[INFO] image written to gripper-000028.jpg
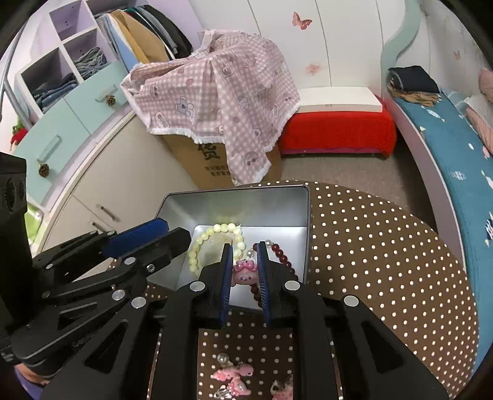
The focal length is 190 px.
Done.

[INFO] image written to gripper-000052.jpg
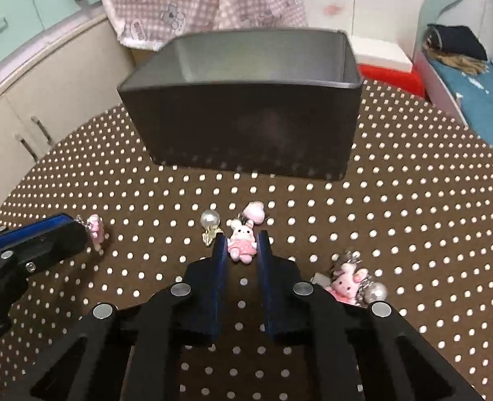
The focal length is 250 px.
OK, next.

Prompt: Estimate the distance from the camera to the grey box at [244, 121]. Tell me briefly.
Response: The grey box at [244, 121] sits about 0.133 m away.

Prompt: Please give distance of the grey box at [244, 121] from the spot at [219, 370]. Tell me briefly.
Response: Straight line: 0.129 m.

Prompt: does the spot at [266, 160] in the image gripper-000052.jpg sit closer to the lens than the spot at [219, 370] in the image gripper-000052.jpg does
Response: No.

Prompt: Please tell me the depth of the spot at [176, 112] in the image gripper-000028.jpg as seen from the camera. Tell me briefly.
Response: It's 0.671 m away.

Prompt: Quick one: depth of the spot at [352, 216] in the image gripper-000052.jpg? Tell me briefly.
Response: Maybe 0.141 m.

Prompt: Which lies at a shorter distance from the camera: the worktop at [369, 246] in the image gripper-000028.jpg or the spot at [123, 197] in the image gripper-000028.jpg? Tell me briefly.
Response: The worktop at [369, 246] in the image gripper-000028.jpg sits closer.

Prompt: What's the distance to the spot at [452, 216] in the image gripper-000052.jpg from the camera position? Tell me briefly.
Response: Roughly 0.127 m.

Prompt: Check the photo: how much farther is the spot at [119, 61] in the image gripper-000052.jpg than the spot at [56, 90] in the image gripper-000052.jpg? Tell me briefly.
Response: Roughly 0.199 m.

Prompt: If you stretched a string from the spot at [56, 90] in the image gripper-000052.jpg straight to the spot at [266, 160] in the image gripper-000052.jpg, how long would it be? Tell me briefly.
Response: I get 0.750 m.

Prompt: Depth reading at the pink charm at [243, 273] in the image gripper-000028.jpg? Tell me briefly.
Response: Around 0.117 m.

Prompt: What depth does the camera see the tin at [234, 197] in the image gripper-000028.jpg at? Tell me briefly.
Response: About 0.171 m.

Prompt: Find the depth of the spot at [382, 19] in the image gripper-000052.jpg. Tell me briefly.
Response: 0.955 m or so.

